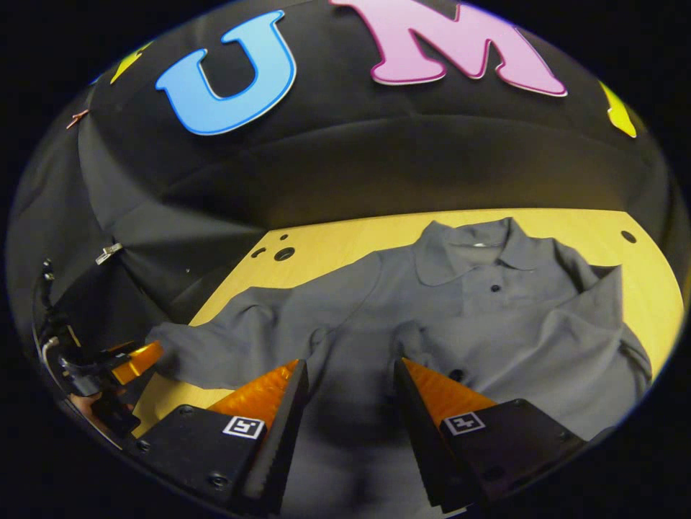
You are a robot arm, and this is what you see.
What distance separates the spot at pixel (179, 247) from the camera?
Looks like 51.8 centimeters.
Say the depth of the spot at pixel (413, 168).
It's 40.2 centimeters away.
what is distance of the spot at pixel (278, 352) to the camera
It's roughly 27.9 centimeters from the lens.
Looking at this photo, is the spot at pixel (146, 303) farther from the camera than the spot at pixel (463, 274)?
yes
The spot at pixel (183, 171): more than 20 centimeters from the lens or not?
yes
